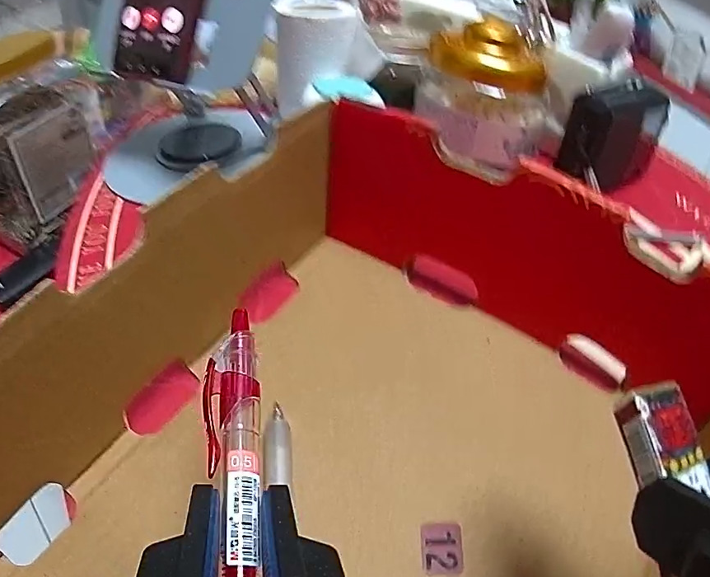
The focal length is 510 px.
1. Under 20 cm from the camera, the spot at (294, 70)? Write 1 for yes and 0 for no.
0
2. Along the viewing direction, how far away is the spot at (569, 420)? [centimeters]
22.5
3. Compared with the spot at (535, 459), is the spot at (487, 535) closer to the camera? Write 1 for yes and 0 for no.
1
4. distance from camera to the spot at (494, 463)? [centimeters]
20.4
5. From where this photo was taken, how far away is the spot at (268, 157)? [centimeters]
21.5
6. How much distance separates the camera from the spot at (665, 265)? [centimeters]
19.6
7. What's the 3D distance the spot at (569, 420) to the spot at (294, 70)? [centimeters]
30.8
